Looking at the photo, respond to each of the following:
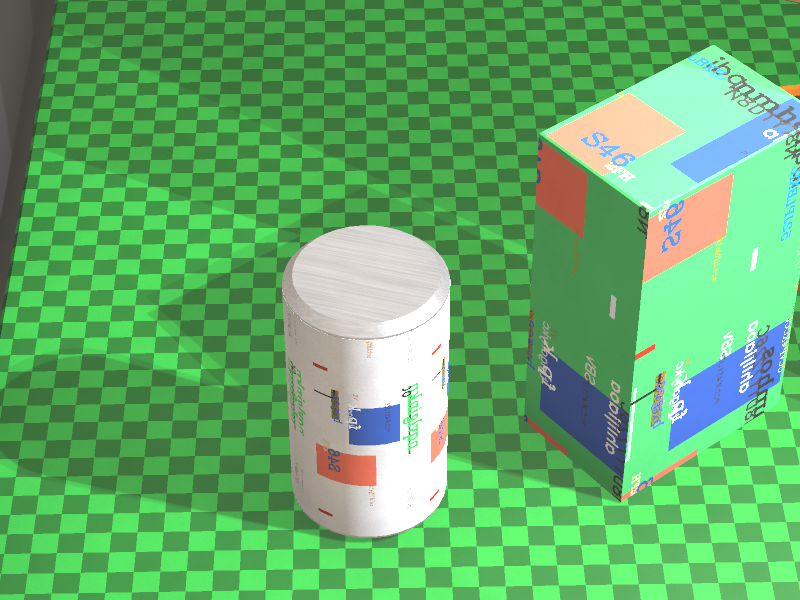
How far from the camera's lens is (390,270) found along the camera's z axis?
851mm

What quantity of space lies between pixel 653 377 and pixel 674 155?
9.8 cm

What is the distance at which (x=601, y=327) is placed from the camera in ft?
2.879

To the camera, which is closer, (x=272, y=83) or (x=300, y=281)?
(x=300, y=281)

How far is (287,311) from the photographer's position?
84.7cm

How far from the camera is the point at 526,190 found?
108.1cm

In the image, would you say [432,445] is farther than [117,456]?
No

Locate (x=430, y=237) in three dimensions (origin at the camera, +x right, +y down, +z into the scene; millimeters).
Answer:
(15, -30, 1054)

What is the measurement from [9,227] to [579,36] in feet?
1.057

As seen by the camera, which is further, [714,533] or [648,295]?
[714,533]

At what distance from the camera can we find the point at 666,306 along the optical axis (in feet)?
2.826

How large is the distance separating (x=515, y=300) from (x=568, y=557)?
0.160 m

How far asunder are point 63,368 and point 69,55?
0.243 m

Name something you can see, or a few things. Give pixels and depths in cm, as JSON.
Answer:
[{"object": "can", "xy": [367, 379], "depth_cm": 84.3}]

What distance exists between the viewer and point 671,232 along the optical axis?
2.737 feet

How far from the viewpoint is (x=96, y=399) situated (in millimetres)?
972

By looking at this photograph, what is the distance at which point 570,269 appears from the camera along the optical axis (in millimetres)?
877

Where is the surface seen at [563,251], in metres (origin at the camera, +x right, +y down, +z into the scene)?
(0.066, -0.020, 0.876)
